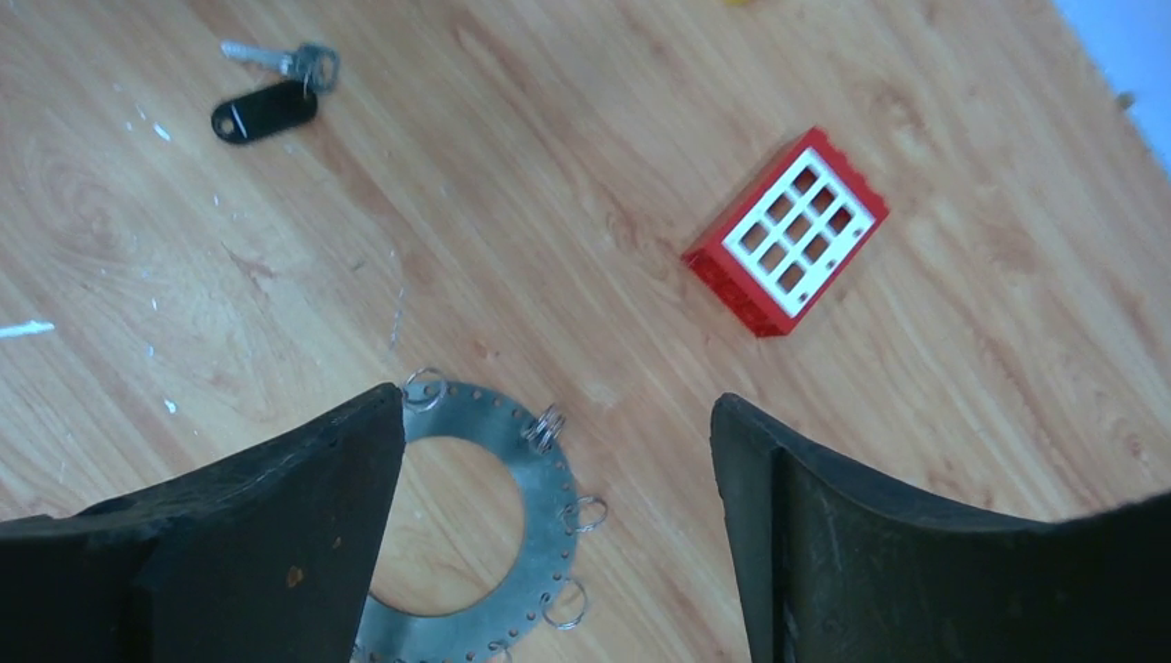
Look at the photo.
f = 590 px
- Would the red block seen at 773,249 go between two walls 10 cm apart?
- yes
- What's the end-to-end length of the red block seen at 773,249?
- 9.9 cm
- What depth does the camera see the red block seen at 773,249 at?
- 30.2 cm
